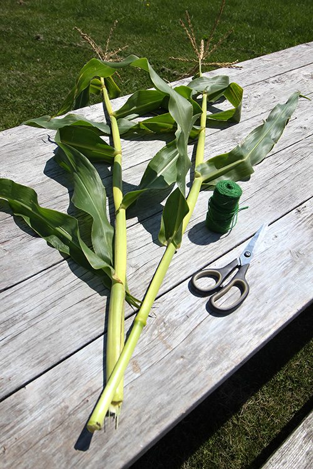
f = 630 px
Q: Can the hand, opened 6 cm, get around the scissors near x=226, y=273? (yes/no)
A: no
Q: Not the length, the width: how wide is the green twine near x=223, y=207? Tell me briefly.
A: Around 7.0 cm across.
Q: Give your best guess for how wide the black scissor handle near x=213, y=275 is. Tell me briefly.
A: That'd be about 3.6 cm.
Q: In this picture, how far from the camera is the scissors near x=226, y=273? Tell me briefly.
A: It's roughly 108.6 cm from the lens.
